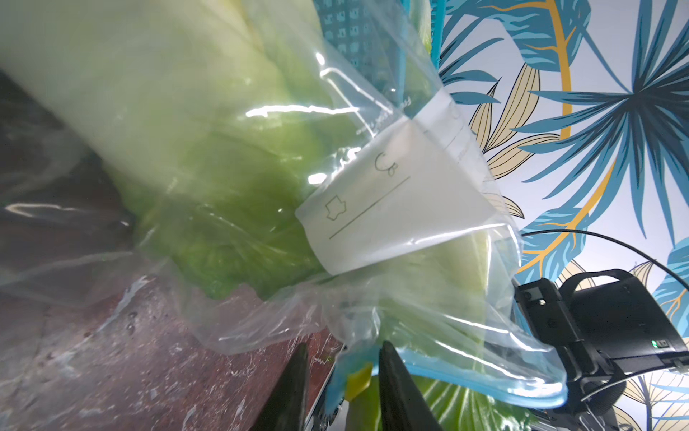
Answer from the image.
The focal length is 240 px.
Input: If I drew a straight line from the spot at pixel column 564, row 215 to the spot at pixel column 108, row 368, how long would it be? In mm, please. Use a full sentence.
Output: As the crow flies, the spot at pixel column 564, row 215 to the spot at pixel column 108, row 368 is 741 millimetres.
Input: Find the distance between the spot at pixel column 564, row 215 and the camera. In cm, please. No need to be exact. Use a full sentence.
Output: The spot at pixel column 564, row 215 has a depth from the camera of 54 centimetres.
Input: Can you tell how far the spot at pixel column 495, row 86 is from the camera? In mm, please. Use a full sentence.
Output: The spot at pixel column 495, row 86 has a depth from the camera of 527 millimetres.
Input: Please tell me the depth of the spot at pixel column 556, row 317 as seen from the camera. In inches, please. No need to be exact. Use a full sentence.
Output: The camera sees the spot at pixel column 556, row 317 at a depth of 8 inches.
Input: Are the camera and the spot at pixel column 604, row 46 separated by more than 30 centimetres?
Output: Yep.
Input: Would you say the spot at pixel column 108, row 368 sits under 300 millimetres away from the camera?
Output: Yep.
